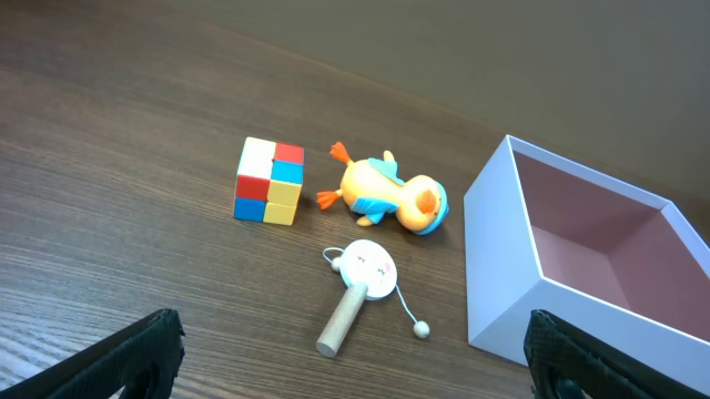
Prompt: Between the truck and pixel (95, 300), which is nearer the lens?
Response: Not visible

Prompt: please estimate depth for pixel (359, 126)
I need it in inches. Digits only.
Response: 18.6

